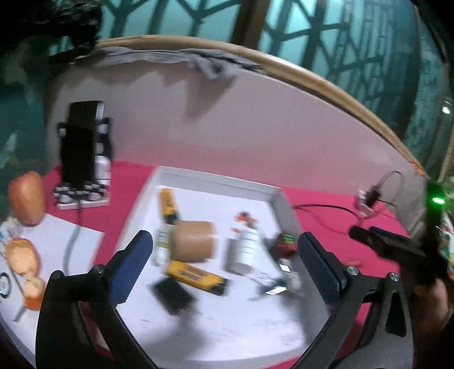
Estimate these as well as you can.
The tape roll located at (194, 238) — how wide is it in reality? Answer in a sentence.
The tape roll located at (194, 238) measures 2.0 inches across.
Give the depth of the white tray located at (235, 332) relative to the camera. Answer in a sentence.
From the lens, the white tray located at (235, 332) is about 5.9 inches away.
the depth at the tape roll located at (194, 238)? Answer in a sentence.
The tape roll located at (194, 238) sits 7.8 inches from the camera.
